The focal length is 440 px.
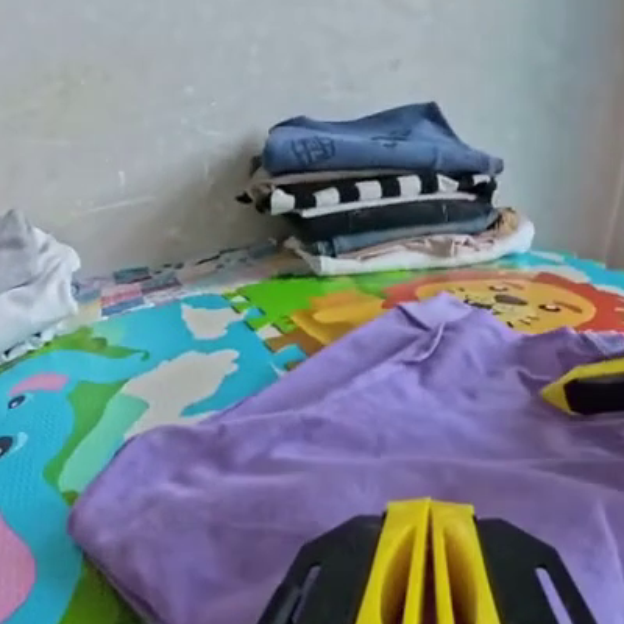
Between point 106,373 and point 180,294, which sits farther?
point 180,294

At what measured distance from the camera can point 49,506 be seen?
0.311 metres

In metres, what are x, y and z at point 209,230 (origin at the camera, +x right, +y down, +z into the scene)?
(-0.257, -0.213, 1.154)

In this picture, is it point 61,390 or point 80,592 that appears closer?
point 80,592

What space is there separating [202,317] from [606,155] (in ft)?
6.027

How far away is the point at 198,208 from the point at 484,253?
0.678 m

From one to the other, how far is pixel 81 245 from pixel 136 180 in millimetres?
187

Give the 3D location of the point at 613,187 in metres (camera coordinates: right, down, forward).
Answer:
(1.285, -0.687, 1.748)

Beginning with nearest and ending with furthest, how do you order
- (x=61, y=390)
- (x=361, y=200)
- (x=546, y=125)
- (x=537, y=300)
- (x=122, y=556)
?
(x=122, y=556)
(x=61, y=390)
(x=537, y=300)
(x=361, y=200)
(x=546, y=125)

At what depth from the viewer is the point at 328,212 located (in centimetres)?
82.7

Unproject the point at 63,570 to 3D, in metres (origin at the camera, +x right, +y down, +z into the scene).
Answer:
(-0.180, 0.148, 0.246)

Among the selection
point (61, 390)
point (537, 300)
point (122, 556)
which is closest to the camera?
point (122, 556)

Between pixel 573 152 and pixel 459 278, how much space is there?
4.037ft

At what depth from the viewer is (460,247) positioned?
2.973ft

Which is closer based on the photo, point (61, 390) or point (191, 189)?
point (61, 390)

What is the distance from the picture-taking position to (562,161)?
5.187 feet

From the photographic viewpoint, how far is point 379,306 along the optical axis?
2.167ft

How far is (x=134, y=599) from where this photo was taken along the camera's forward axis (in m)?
0.201

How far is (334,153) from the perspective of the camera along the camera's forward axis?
0.820 metres

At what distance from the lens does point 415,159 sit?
83.4 centimetres

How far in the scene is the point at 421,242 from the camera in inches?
35.29

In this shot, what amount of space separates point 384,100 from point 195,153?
518 millimetres

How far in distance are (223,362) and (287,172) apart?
1.460 ft
